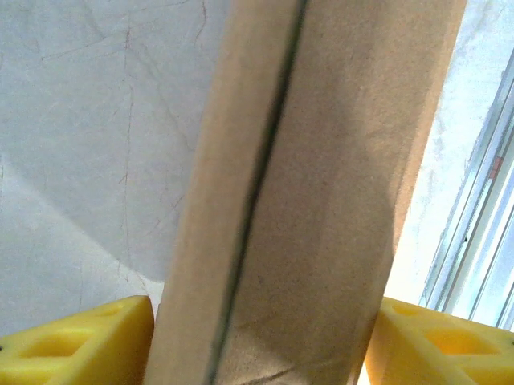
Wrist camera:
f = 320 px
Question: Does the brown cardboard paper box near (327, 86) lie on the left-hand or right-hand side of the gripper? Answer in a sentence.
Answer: I'd say right.

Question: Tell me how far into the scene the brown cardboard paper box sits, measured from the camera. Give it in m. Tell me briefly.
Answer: About 0.064 m.

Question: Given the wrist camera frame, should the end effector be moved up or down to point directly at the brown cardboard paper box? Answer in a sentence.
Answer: The answer is up.

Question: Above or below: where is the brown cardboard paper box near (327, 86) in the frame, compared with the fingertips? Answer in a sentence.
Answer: The brown cardboard paper box near (327, 86) appears above the fingertips in the frame.

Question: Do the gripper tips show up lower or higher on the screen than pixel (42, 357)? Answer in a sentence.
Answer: The gripper tips are higher in the picture.

